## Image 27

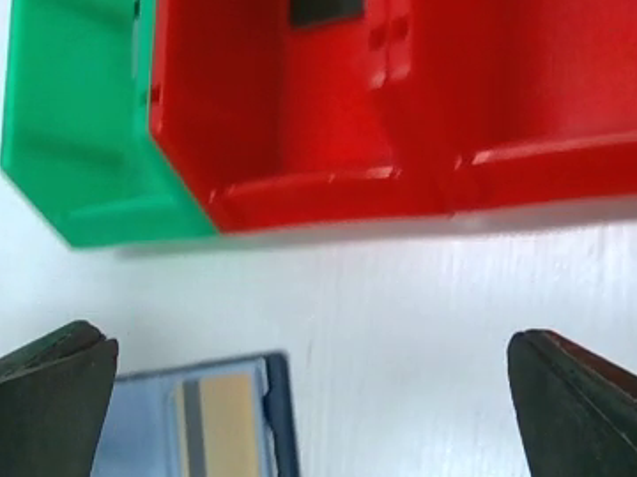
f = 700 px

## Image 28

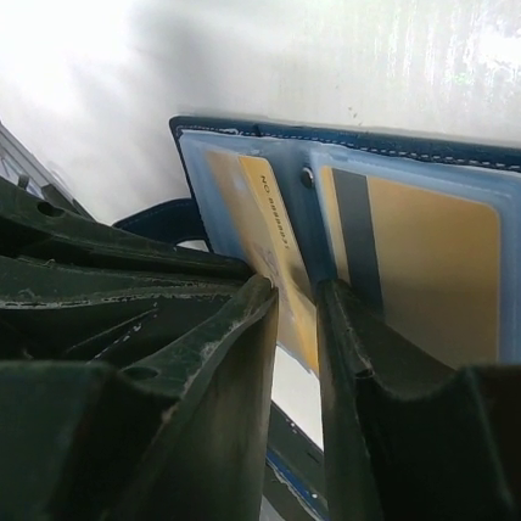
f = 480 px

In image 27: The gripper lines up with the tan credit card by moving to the left.
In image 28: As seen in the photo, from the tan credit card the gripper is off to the left.
